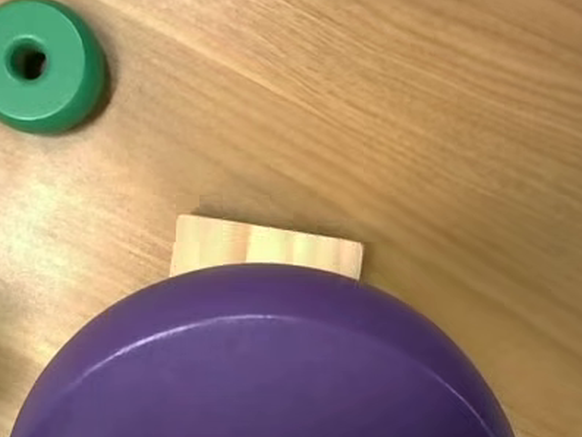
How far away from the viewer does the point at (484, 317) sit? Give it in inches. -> Depth: 10.9 in.
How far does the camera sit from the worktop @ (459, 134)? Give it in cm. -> The depth is 27.4 cm.
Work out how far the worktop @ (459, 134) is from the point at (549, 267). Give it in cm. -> 7.7 cm
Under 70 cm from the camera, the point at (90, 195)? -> yes
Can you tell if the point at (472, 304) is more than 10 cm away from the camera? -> yes
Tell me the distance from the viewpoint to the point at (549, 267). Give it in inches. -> The point at (549, 267) sits about 10.9 in away.
